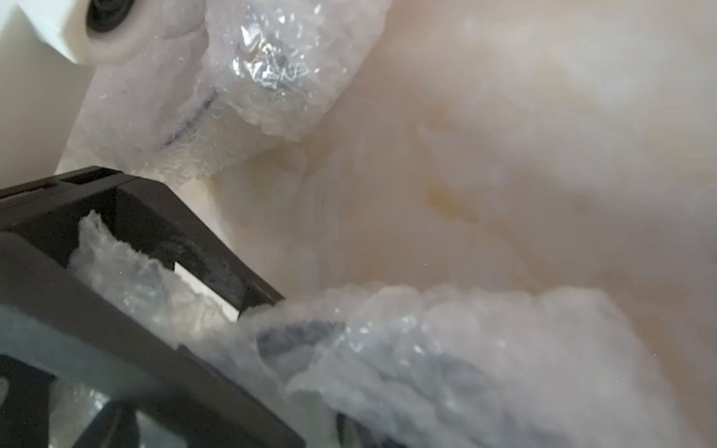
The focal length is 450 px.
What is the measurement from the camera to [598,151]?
5.21 inches

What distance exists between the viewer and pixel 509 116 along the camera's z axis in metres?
0.14

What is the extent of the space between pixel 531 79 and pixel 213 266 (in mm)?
105

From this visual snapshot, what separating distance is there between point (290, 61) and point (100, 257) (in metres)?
0.07

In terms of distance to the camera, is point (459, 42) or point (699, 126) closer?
point (699, 126)

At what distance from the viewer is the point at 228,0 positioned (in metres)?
0.12

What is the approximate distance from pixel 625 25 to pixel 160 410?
14.1cm

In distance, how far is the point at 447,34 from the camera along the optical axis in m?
0.16

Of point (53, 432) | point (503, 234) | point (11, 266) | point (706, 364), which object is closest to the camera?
point (11, 266)

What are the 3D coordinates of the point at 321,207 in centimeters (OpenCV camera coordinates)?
(-1.6, -0.6, 18.0)

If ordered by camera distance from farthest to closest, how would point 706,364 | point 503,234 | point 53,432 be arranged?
point 503,234 > point 706,364 > point 53,432

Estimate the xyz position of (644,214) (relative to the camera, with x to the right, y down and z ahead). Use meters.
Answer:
(0.063, -0.003, 0.126)

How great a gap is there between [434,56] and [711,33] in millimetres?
66

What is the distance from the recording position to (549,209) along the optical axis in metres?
0.14

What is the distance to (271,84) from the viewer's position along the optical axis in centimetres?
13.3

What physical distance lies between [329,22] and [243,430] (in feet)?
0.32

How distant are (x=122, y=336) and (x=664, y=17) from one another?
14.4 cm

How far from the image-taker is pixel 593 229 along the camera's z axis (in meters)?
0.13

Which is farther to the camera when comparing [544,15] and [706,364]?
[544,15]

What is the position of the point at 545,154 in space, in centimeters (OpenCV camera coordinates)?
(4.8, -1.9, 13.9)

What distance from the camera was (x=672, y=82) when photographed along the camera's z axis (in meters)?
0.13

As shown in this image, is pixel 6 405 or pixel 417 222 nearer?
pixel 6 405

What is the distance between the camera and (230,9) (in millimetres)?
122
